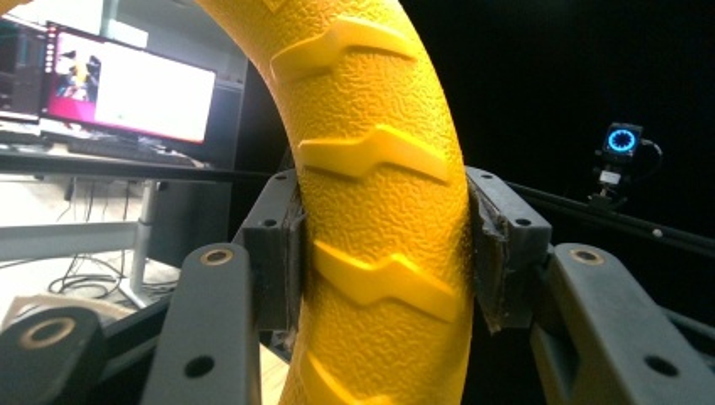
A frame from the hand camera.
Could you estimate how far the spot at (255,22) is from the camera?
~0.09 m
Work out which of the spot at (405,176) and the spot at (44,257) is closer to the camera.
the spot at (405,176)
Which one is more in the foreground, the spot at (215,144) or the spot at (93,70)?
the spot at (93,70)
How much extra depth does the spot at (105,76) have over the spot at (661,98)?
~0.62 m
